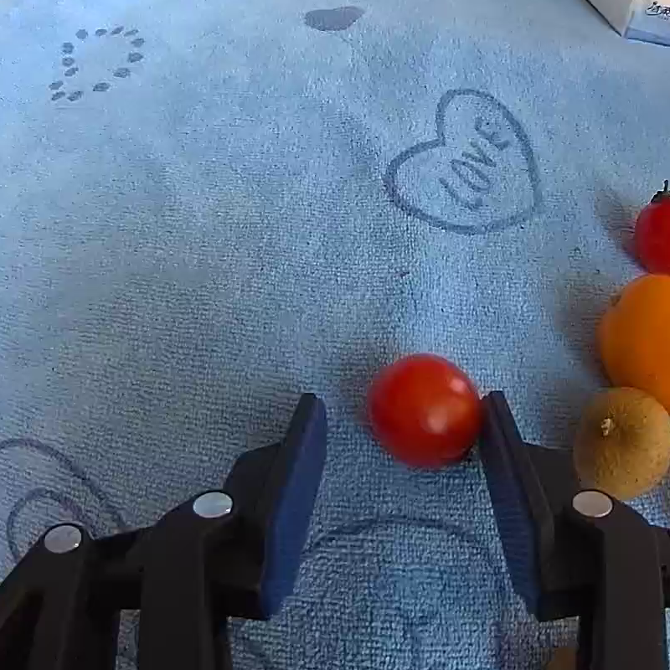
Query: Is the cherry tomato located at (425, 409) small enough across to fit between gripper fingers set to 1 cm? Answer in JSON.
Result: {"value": false}
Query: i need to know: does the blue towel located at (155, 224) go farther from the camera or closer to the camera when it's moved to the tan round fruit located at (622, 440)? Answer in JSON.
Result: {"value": "closer"}
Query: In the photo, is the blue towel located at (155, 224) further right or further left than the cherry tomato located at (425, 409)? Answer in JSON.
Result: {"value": "left"}
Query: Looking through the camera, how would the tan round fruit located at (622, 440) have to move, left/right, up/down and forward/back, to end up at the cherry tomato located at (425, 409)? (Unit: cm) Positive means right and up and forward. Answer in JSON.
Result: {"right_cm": -4.6, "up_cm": 1.0, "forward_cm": 0.1}
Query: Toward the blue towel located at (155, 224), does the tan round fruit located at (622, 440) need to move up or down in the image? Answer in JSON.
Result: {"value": "up"}
